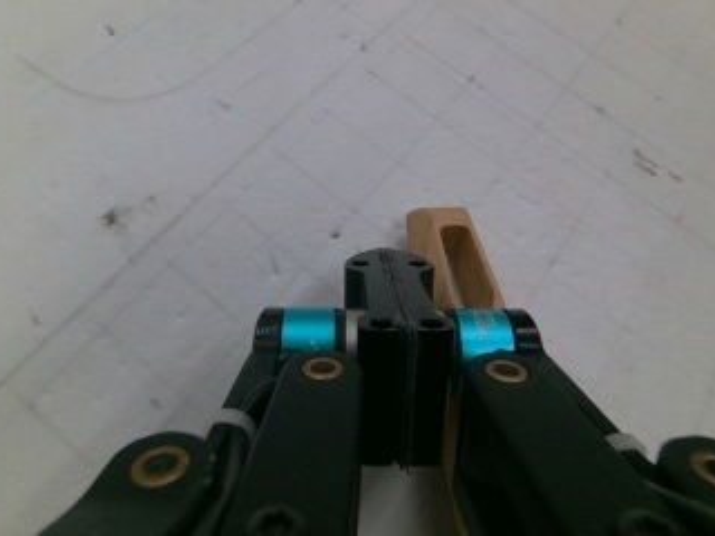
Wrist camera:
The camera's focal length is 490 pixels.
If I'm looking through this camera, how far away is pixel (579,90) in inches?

5.9 inches

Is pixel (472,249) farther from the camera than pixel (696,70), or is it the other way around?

pixel (696,70)

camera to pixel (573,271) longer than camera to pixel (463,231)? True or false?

true

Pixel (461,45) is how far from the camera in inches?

5.9 inches

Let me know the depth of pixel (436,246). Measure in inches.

3.8 inches

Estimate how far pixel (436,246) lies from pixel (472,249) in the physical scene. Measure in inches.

0.3 inches

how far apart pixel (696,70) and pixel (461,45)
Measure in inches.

3.2 inches

